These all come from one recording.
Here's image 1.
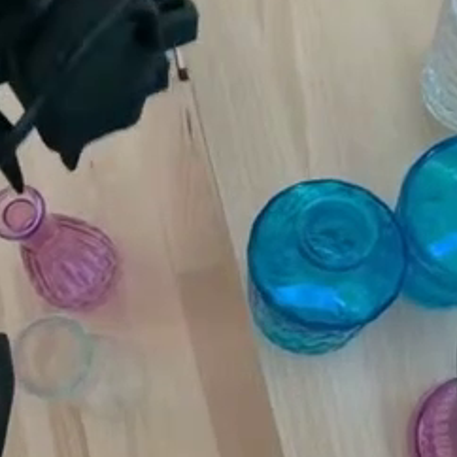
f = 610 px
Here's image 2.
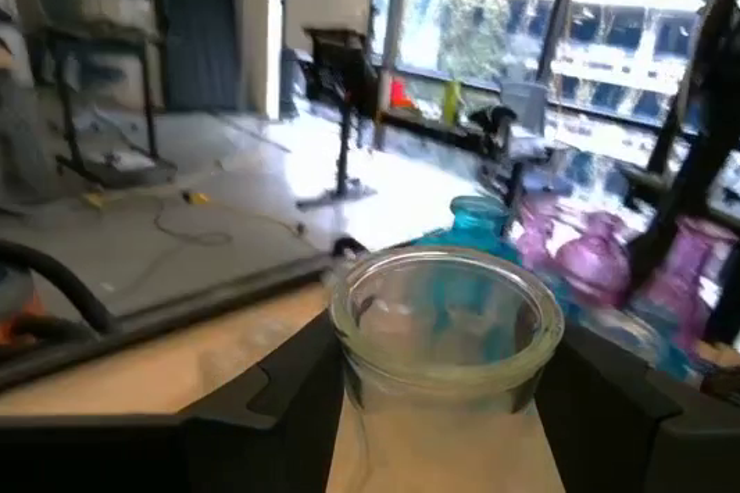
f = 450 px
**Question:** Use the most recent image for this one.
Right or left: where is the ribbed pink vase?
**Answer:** Right

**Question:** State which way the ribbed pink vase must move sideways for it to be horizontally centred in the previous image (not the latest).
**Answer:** Right

